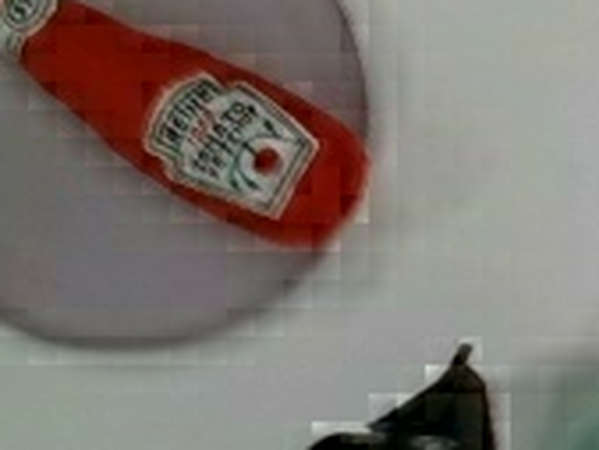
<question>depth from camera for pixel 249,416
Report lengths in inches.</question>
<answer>22.5 in</answer>
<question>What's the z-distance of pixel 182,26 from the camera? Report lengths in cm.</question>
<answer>54.1 cm</answer>
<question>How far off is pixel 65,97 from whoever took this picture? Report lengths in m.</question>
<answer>0.525 m</answer>
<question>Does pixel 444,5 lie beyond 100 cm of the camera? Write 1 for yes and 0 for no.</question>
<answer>0</answer>
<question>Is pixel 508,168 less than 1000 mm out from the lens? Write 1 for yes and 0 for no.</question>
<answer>1</answer>
